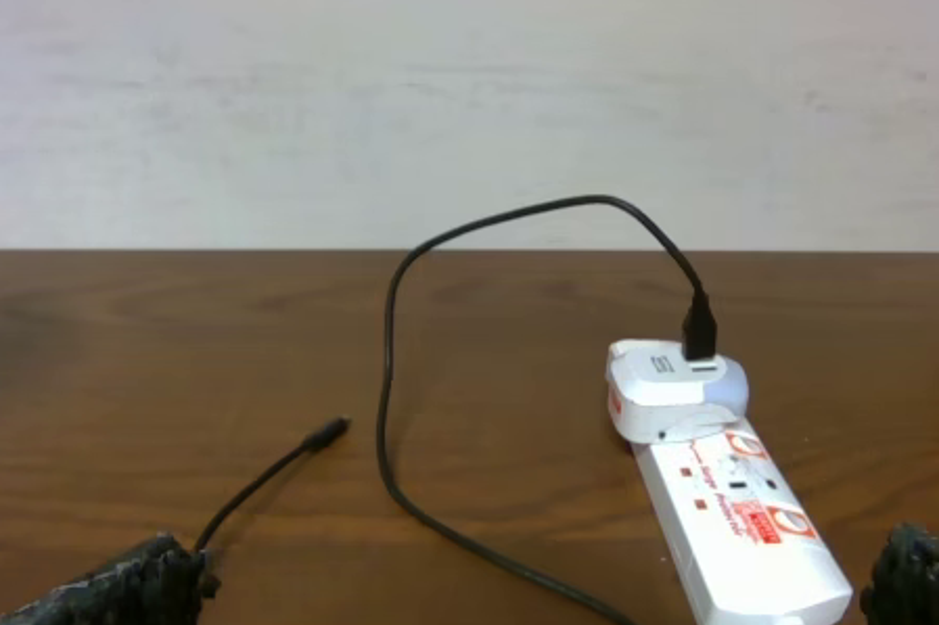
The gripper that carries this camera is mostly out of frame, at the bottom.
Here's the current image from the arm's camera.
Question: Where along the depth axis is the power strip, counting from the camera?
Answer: 27.4 cm

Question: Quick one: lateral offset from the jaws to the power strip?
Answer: right: 9.7 cm

